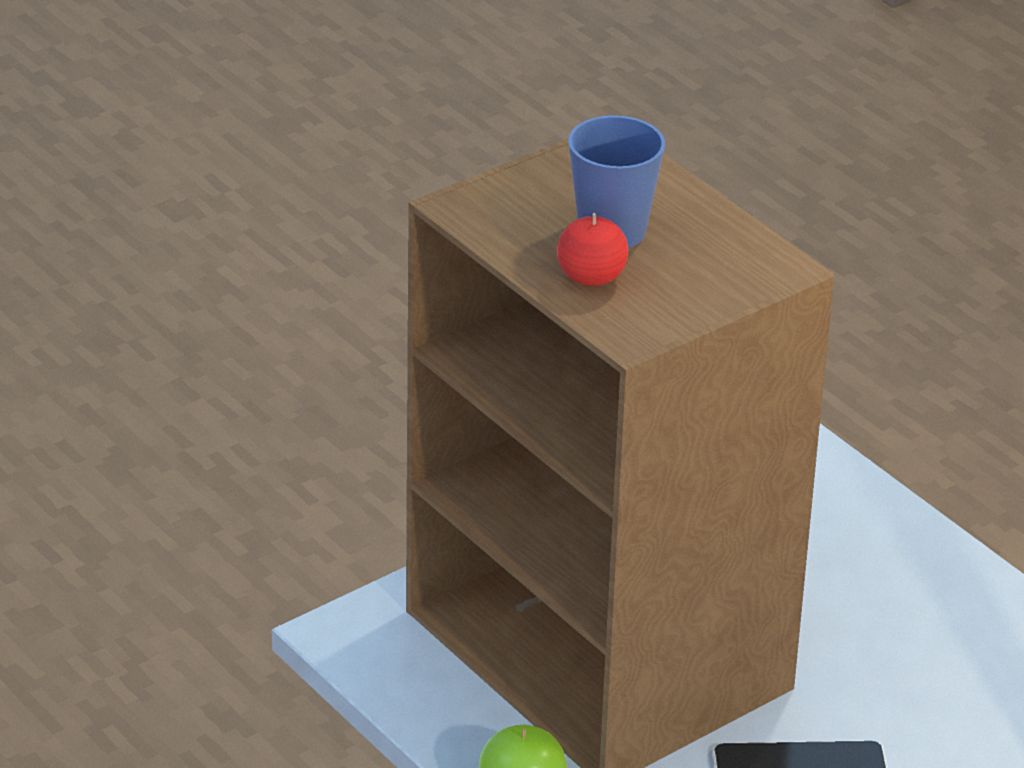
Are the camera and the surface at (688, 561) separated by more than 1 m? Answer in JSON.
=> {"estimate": true}
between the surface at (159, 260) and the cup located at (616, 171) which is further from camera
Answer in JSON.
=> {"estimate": "surface at (159, 260)"}
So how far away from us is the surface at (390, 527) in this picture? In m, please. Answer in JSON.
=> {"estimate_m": 4.48}
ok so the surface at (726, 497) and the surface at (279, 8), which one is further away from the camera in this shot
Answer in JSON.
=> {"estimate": "surface at (279, 8)"}
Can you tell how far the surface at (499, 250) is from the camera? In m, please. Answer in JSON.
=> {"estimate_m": 2.99}
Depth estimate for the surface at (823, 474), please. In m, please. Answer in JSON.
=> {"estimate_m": 3.52}
